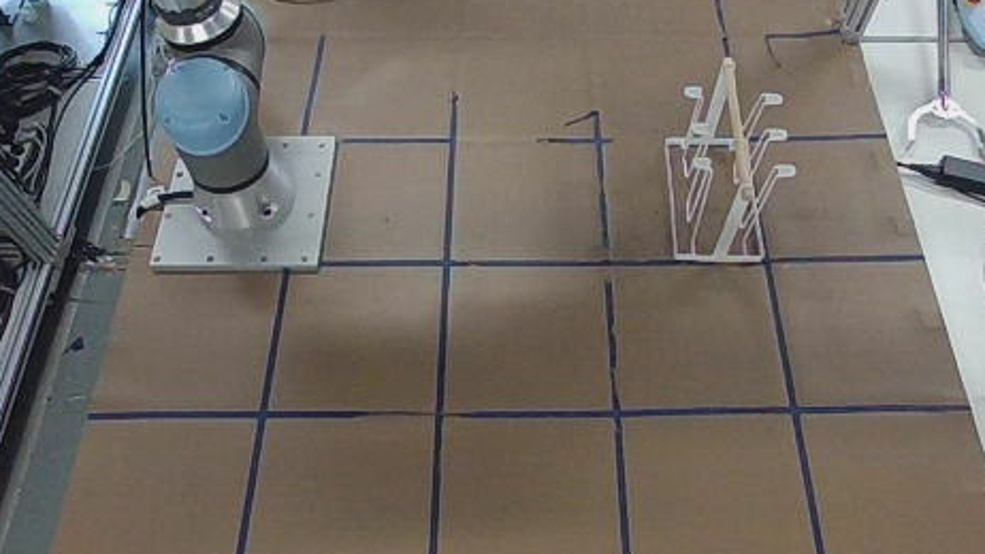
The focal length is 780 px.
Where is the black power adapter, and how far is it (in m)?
(956, 171), 1.322 m
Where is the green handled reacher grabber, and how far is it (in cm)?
(943, 105), 139.8 cm
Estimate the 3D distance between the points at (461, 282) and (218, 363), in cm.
36.2
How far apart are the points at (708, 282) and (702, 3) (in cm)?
61.0
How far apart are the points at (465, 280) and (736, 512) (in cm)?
49.7
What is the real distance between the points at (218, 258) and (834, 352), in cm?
91.0
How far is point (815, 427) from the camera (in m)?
1.05
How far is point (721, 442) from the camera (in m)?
1.04
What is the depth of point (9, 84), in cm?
222.6
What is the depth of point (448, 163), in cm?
127.6
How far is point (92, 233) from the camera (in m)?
2.18
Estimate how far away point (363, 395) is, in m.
1.08
